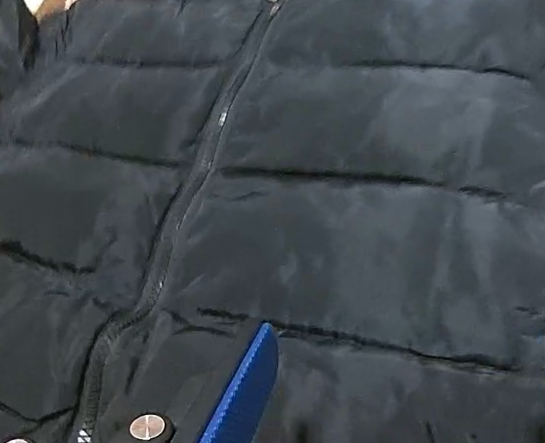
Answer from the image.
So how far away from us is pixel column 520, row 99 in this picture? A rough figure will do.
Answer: 22 centimeters from the camera.
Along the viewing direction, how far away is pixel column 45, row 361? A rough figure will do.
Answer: Around 20 centimeters.
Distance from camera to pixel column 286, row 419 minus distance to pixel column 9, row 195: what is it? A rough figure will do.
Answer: Close to -11 centimeters.
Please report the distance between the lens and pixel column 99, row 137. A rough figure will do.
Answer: Its depth is about 28 centimeters.
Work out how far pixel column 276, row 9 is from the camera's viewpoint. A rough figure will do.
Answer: I'd say 31 centimeters.
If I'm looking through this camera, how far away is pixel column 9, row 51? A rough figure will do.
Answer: The camera is 34 centimeters from pixel column 9, row 51.
